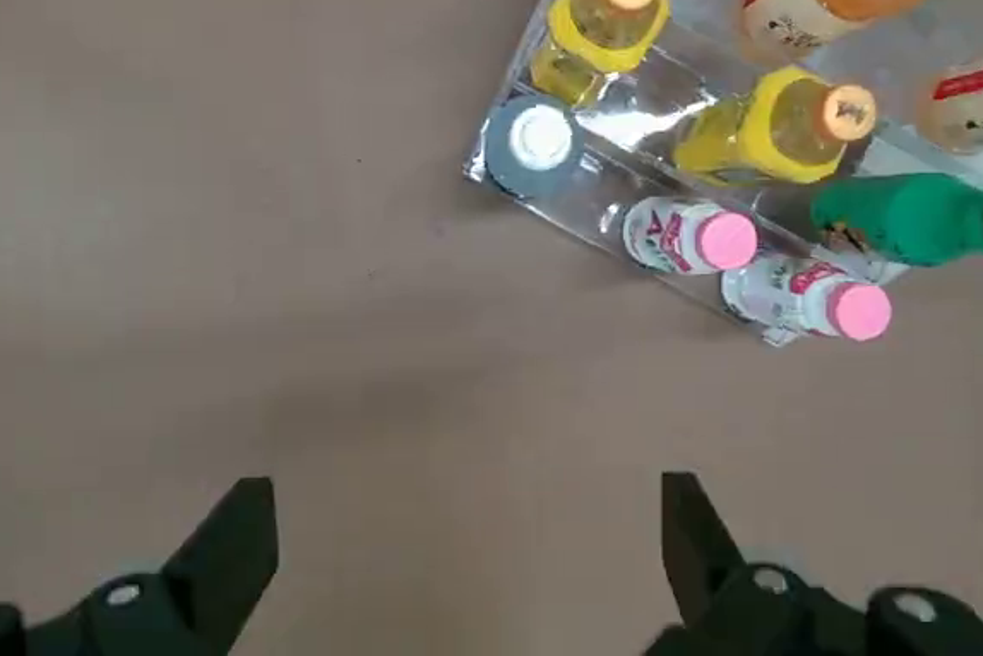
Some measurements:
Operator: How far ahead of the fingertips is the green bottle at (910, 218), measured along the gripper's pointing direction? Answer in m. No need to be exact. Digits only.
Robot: 0.28
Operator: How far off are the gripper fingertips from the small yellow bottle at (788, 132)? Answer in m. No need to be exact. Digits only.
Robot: 0.29
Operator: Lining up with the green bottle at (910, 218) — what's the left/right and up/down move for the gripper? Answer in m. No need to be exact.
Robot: right 0.27; up 0.04
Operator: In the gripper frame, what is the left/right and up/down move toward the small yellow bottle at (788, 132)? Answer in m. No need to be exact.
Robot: right 0.16; up 0.09
